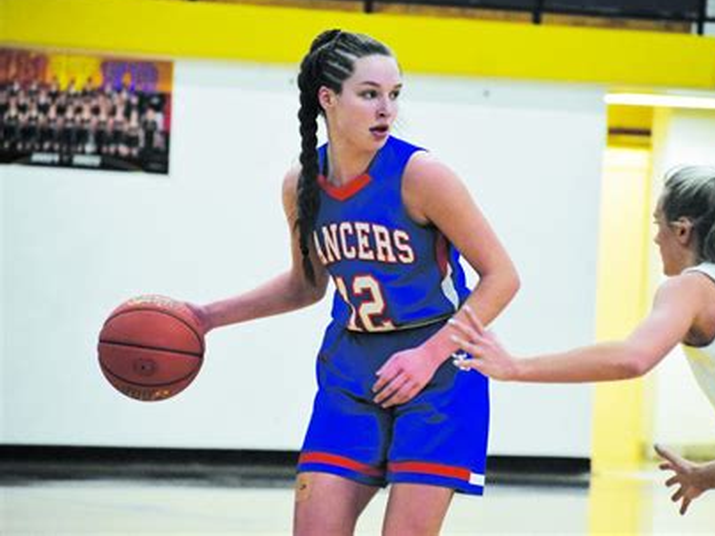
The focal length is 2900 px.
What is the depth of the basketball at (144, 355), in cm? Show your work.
Endpoints: (96, 348), (205, 348)
Actual span ~ 30.4 cm
Span in pixels = 205 - 96 = 109 px
Distance = focal length * actual span / span in pixels = 2900 * 30.4 / 109 = 808.8 cm
